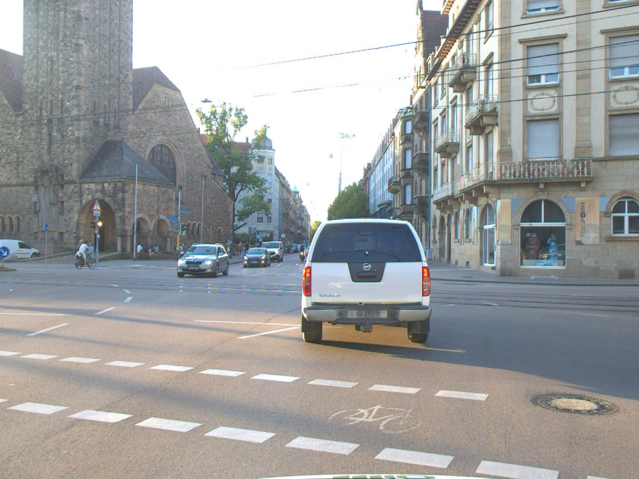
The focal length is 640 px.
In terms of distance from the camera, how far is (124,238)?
57506mm

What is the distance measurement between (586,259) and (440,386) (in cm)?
2702

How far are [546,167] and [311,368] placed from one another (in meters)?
26.7

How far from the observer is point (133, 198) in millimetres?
58056

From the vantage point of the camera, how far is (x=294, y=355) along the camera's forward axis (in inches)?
342

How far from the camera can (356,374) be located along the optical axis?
747 centimetres

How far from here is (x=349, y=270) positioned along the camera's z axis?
329 inches

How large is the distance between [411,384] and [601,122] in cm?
2806

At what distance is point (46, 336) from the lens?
35.7ft

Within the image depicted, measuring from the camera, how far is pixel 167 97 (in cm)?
7352

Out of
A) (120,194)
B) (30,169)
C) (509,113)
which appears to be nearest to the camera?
(509,113)

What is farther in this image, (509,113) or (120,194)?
(120,194)

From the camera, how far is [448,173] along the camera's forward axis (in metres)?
47.7

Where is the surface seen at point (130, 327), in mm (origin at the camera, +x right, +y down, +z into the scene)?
(-3393, 1511, 11801)

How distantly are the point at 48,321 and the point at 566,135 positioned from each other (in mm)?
26633

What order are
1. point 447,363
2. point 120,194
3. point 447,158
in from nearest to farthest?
point 447,363 < point 447,158 < point 120,194

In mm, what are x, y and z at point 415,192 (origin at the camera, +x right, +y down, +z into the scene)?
(9927, -4547, 65850)

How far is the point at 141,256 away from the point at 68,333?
46776 millimetres

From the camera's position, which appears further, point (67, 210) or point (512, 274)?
point (67, 210)

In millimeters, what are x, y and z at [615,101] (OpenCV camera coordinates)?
(14393, -6386, 30706)

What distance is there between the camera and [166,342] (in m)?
9.95

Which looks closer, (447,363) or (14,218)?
(447,363)

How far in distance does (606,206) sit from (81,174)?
152 feet
